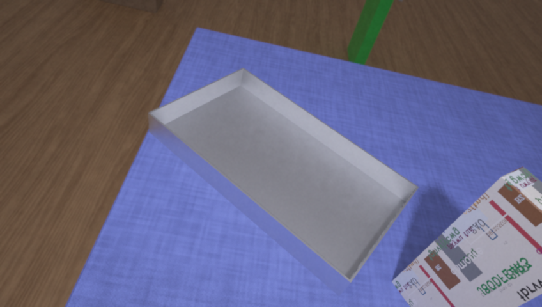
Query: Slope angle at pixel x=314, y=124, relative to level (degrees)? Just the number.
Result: 90
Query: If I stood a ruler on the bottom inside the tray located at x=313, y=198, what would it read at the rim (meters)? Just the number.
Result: 0.03
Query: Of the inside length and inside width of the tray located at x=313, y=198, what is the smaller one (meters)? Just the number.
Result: 0.14
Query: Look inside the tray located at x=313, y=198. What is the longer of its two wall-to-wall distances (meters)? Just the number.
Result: 0.26
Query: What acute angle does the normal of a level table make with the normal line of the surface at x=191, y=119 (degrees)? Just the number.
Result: 0
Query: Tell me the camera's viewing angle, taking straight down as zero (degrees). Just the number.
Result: 45
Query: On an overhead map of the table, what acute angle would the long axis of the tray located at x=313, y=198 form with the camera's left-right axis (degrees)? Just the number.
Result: 40
